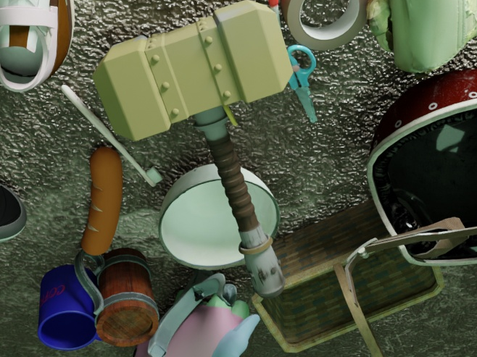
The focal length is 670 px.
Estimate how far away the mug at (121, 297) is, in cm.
87.8
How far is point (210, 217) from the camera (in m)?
0.815
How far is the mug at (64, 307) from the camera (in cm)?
91.2
